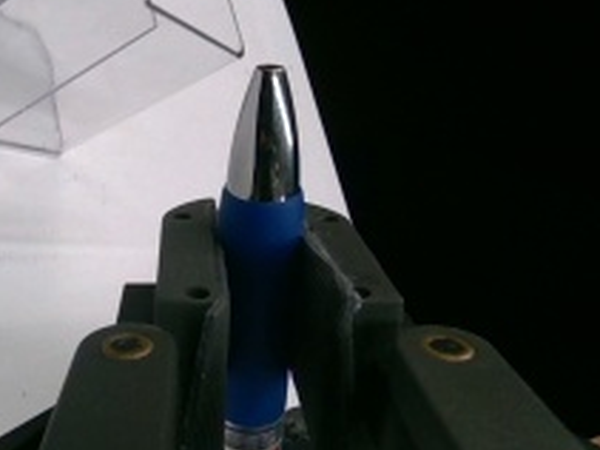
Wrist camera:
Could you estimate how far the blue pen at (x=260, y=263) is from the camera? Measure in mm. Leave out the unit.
95

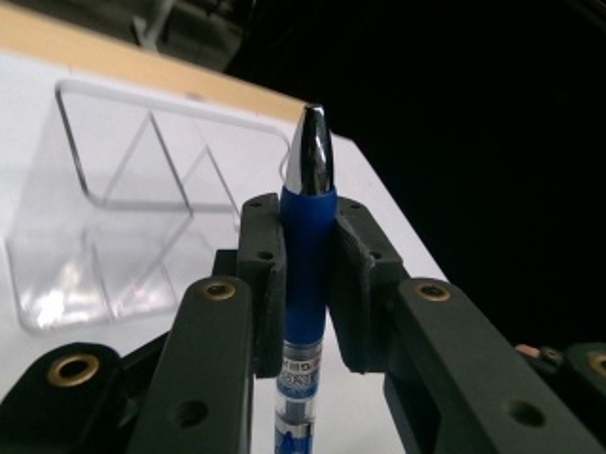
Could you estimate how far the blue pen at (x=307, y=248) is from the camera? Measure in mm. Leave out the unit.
96

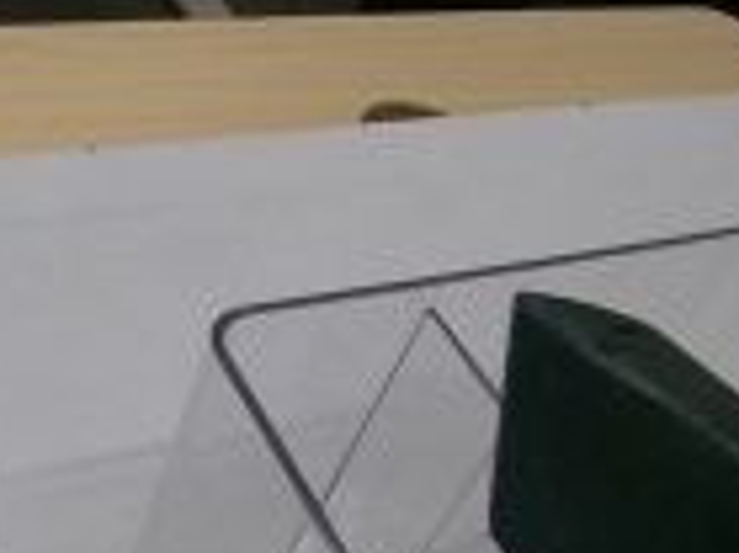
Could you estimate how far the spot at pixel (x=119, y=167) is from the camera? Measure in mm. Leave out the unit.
345

